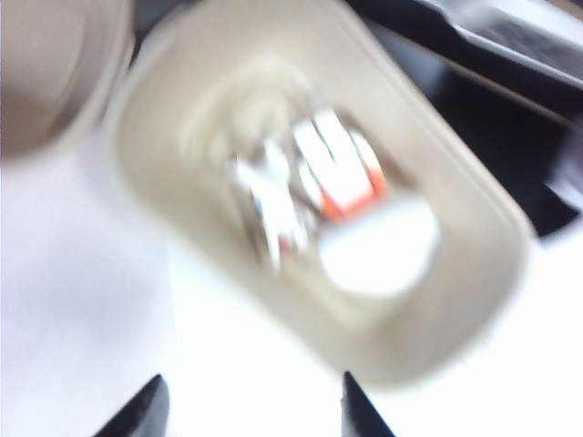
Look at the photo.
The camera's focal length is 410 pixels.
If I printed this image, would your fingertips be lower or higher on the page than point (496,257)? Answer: lower
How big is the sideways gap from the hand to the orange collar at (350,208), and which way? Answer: 3.2cm to the right
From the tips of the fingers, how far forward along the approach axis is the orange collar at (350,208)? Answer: 10.8cm
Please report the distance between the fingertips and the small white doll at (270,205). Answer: 10.8cm
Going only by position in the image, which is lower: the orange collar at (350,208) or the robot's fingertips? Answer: the robot's fingertips
